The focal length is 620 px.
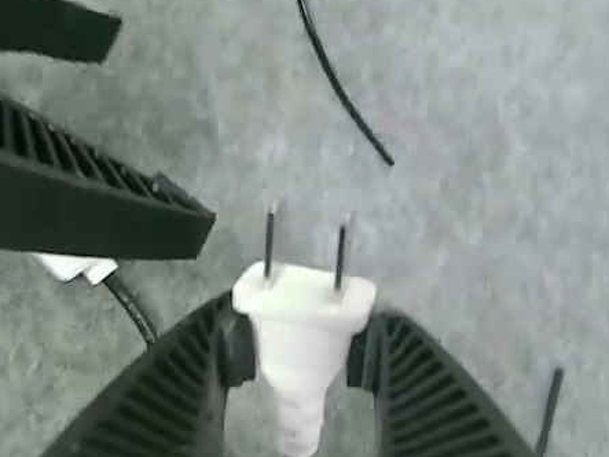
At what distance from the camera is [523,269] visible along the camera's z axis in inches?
13.53

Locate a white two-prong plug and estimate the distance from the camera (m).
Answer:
(300, 302), 0.110 m

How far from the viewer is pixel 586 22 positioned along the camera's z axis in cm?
38.9

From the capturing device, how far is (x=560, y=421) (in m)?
0.340

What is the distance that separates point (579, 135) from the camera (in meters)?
0.374

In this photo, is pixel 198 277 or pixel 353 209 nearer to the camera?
pixel 198 277

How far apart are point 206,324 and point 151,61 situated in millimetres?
192

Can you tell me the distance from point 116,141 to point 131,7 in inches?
2.41

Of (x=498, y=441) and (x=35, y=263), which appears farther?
(x=35, y=263)

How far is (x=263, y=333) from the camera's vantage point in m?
0.112

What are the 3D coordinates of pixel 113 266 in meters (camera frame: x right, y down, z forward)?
(-0.075, 0.015, 0.251)

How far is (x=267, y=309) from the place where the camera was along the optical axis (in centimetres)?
10.9

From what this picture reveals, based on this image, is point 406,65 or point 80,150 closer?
point 80,150

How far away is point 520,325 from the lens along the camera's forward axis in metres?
0.338

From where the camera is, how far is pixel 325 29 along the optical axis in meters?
0.314

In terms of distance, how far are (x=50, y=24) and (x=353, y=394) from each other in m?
0.206

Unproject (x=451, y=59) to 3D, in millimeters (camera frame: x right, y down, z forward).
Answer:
(83, -95, 343)

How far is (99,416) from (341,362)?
0.044 meters
